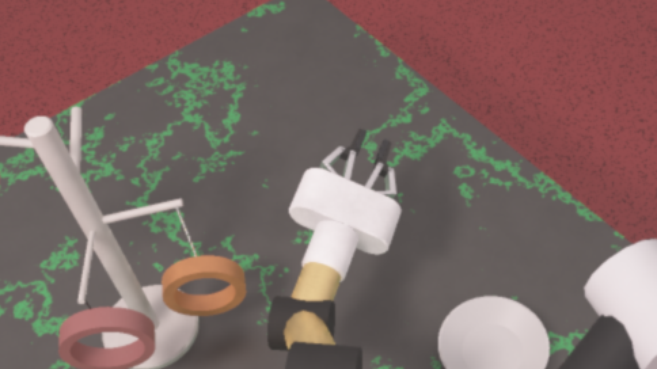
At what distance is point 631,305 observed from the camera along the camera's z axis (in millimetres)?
583

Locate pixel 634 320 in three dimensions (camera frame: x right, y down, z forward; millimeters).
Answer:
(226, 100, 580)

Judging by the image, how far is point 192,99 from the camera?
1.396 metres

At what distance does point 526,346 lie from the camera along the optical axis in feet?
3.432

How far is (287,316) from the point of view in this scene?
895mm

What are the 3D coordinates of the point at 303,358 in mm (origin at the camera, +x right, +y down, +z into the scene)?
(-24, 164, 761)

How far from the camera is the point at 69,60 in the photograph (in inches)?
94.31

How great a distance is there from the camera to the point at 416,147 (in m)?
1.288

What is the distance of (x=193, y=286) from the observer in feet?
3.812

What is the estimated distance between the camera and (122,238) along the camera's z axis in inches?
48.32

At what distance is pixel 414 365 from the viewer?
3.451 ft
